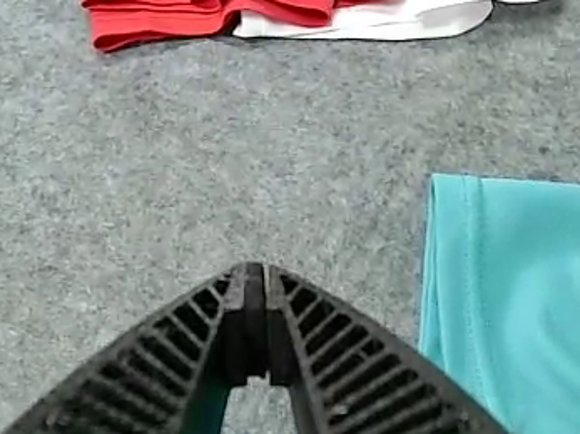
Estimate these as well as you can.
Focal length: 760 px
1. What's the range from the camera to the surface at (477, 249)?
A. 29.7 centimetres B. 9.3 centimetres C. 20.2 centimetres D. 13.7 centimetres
A
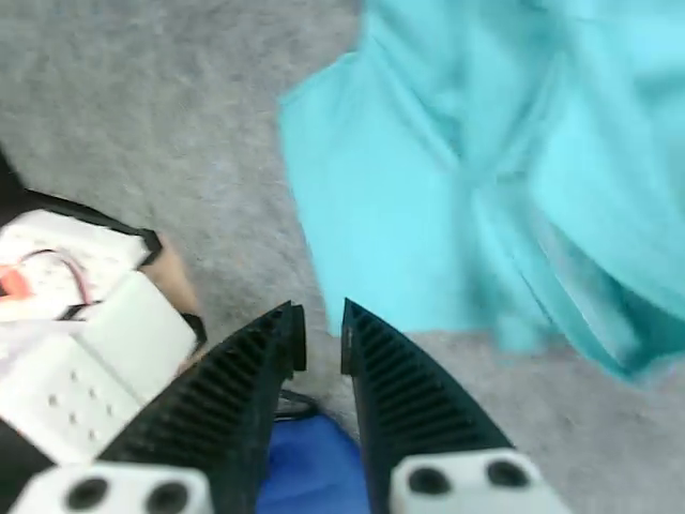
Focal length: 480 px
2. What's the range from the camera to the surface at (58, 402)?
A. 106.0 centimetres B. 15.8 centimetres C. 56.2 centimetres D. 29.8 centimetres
B
